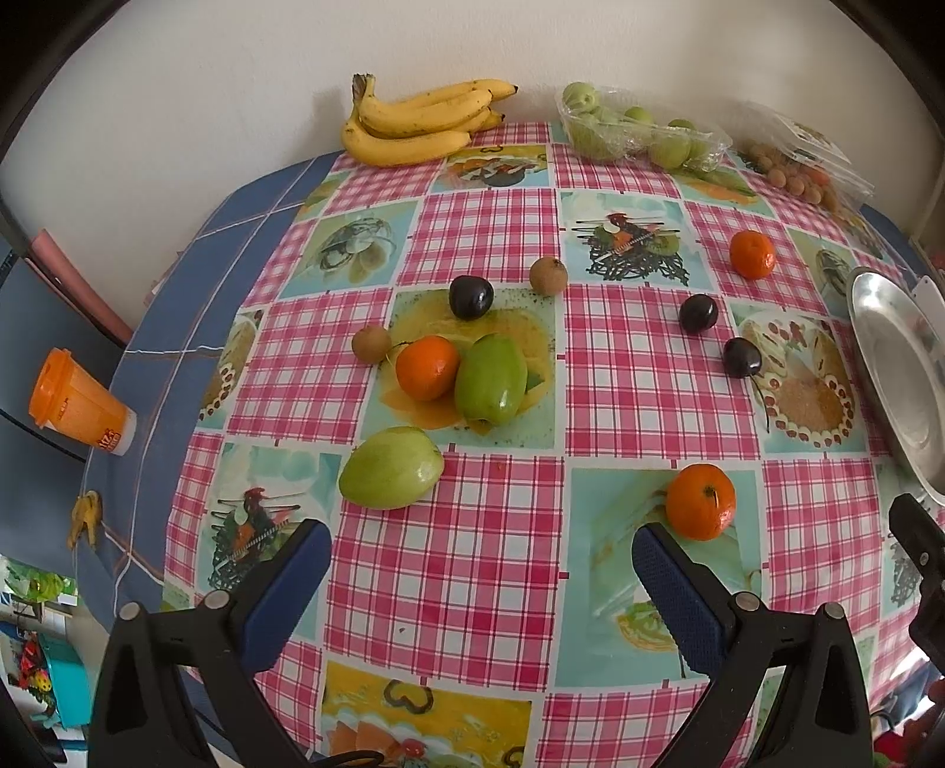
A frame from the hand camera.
<question>Give the position of the green mango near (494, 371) in the camera frame (x right, y down, z forward), in inches.</question>
<answer>(0.3, -0.9, 7.1)</answer>
